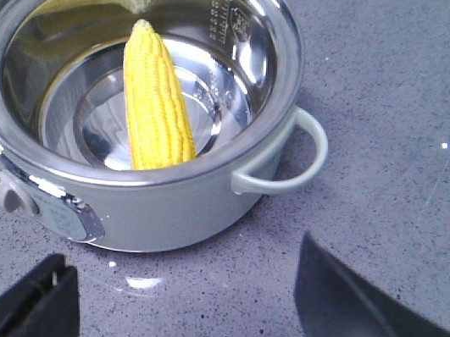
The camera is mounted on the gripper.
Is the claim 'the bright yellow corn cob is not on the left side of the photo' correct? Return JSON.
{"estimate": "no"}
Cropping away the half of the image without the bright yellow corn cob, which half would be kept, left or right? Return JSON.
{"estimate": "left"}
